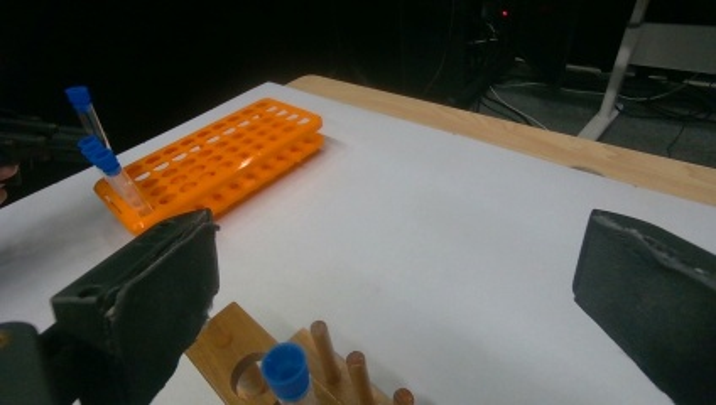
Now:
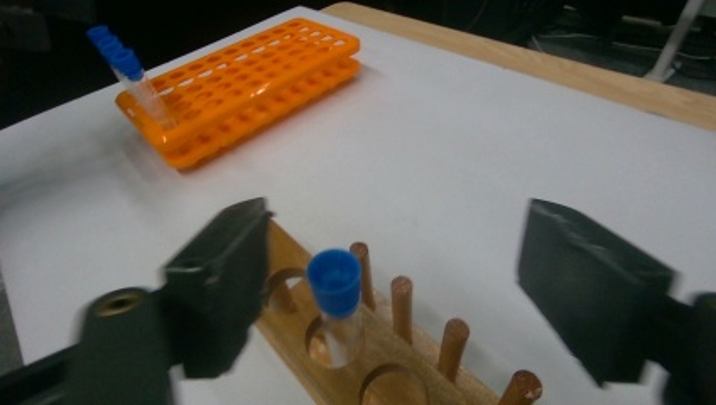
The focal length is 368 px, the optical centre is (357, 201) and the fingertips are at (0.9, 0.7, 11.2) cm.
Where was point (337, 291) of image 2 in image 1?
[287, 381]
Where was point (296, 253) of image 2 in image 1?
[260, 338]
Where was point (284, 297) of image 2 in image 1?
[254, 378]
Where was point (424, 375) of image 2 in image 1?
out of view
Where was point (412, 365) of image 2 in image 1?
out of view
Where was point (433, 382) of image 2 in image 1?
out of view
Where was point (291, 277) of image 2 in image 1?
[258, 360]
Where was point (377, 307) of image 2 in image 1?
[343, 377]
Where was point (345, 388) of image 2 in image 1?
out of view
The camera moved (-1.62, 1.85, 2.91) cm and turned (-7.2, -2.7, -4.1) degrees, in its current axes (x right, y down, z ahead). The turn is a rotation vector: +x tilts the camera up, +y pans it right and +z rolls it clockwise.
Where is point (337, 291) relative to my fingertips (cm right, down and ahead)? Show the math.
In image 1: (287, 381)
Lens distortion: small
With the camera's turn undone = (287, 381) rotated by (7.2, 2.7, 4.1) degrees = (298, 321)
Shift in x = 298 − 337 = -39 px
Pixels from centre = 298 − 357 = -59 px
Depth = (focal length × move right − pixels from centre × move ahead) ÷ shift = (368 × (-1.62) − (-59) × 2.91) ÷ (-39) = (-596.16 − (-171.69)) ÷ (-39) = -424.47 ÷ (-39) = 10.9 cm
Right of the camera = (x − centre x) × depth ÷ focal length = (337 − 357) × 10.9 ÷ 368 = -0.6 cm
Down from the camera = (y − centre y) × depth ÷ focal length = (291 − 201) × 10.9 ÷ 368 = 2.7 cm
From the fingertips = (right, down, depth) − fingertips = (-0.6, 2.7, 10.9) − (0.9, 0.7, 11.2) = (-1.5, 2.0, -0.3) cm
Would the fingertips close on that exact spot? no
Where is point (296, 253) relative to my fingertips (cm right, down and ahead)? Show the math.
In image 1: (260, 338)
Lens distortion: small
With the camera's turn undone = (260, 338) rotated by (7.2, 2.7, 4.1) degrees = (274, 280)
Shift in y = 280 − 253 = 27 px
Pixels from centre = 280 − 201 = 79 px
Depth = (focal length × move down − pixels from centre × move ahead) ÷ shift = (368 × 1.85 − 79 × 2.91) ÷ 27 = (680.8 − 229.89) ÷ 27 = 450.91 ÷ 27 = 16.7 cm
Right of the camera = (x − centre x) × depth ÷ focal length = (296 − 357) × 16.7 ÷ 368 = -2.8 cm
Down from the camera = (y − centre y) × depth ÷ focal length = (253 − 201) × 16.7 ÷ 368 = 2.4 cm
From the fingertips = (right, down, depth) − fingertips = (-2.8, 2.4, 16.7) − (0.9, 0.7, 11.2) = (-3.7, 1.7, 5.5) cm
Would the fingertips close on that exact spot? no
